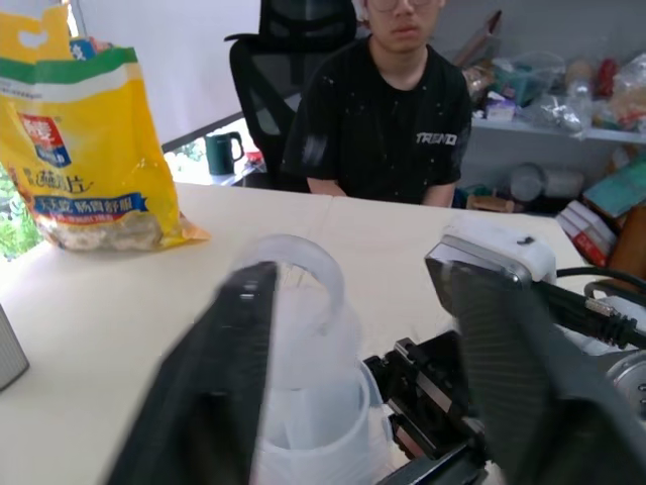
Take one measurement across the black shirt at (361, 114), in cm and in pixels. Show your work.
Physical size ≈ 42.7 cm
Edge pixels: (301, 101), (468, 139)
Size in the image = √((468 − 301)² + (139 − 101)²) = 171 px
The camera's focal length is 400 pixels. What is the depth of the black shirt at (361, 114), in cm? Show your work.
Distance = focal length × physical size / size in the image = 400 × 42.7 / 171 = 99.9 cm
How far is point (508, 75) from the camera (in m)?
1.40
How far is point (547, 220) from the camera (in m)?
0.68
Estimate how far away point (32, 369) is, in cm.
36.3
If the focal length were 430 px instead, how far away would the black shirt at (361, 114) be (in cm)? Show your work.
Distance = focal length × physical size / size in the image = 430 × 42.7 / 171 = 107.4 cm
